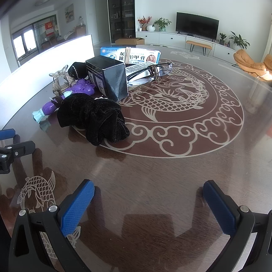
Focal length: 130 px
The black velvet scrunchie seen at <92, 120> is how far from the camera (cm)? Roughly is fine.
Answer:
12 cm
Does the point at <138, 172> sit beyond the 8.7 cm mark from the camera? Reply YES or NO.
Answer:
YES
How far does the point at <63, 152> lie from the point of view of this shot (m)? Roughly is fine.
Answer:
0.14 m
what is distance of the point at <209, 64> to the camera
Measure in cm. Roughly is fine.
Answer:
32 cm
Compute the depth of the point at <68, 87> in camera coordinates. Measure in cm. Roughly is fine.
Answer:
22 cm
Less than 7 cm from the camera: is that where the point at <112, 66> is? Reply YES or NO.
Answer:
NO
